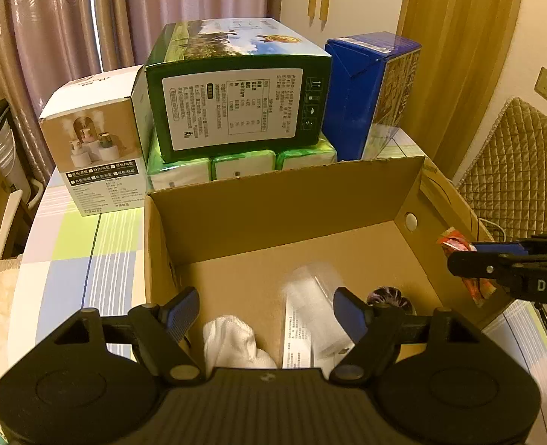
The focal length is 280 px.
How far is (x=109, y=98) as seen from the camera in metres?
0.265

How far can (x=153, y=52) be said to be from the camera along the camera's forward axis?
0.846 ft

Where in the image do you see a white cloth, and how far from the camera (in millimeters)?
(233,341), 226 millimeters

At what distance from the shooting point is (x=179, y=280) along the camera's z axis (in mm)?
323

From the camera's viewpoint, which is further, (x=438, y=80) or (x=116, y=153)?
(x=438, y=80)

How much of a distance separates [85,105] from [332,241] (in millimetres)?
366

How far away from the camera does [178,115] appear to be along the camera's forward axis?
27.8cm

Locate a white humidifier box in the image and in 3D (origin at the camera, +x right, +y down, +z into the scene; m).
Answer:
(94,143), at (-0.225, -0.100, 0.292)

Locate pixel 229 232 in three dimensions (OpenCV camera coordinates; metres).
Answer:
(-0.050, 0.012, 0.315)

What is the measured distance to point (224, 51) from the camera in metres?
0.248

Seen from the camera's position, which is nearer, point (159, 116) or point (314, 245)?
point (159, 116)

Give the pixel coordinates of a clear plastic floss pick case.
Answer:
[314, 316]

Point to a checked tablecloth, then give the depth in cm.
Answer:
(75, 248), 33.6 cm

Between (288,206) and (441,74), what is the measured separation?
61.9 cm

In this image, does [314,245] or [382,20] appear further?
[382,20]

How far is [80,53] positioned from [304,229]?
1270 mm

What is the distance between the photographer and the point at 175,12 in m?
0.892

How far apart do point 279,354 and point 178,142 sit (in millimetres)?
263

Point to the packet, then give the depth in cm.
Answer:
[457, 242], 18.2 cm

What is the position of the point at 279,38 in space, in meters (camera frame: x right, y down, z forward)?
(0.009, -0.232, 0.301)

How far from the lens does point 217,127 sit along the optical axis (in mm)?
303

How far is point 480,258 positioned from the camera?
15.6cm

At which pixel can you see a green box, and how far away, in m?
(236, 97), 0.281 m
